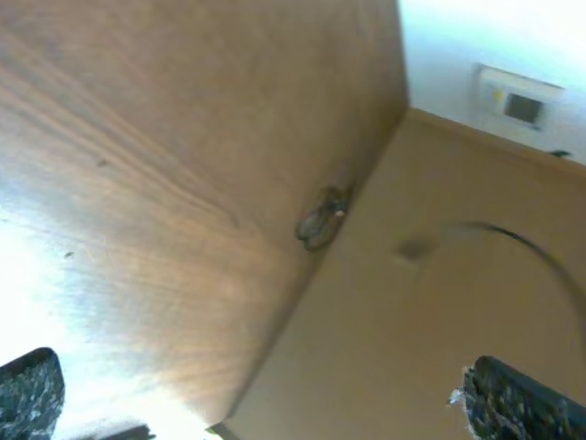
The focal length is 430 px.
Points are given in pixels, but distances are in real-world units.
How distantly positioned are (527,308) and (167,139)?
73.8cm

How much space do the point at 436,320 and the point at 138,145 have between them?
69.6cm

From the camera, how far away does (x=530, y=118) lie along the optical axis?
0.77 metres

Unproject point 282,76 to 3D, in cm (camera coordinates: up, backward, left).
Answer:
(16.4, -48.5, 1.2)

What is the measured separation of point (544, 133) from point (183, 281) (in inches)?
27.64

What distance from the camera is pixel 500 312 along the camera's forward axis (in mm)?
817

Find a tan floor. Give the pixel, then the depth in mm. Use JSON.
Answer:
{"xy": [444, 315], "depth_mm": 846}

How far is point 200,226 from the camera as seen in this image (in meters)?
0.48

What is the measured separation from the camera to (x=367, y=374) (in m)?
0.86

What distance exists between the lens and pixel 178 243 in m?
0.46

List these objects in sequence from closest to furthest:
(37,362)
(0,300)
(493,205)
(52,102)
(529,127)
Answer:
(37,362)
(52,102)
(0,300)
(529,127)
(493,205)

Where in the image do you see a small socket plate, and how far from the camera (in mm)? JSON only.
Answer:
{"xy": [518, 101], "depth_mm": 742}

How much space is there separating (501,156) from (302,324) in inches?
21.67

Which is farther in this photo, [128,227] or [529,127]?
[529,127]

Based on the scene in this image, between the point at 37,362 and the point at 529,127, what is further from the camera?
the point at 529,127

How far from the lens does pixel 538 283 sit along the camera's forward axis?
0.81 metres

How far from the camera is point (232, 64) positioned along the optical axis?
0.41m

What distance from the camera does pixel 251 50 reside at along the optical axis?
41.9cm

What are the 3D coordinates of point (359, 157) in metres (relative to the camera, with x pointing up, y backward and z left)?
(0.122, -0.836, -0.129)
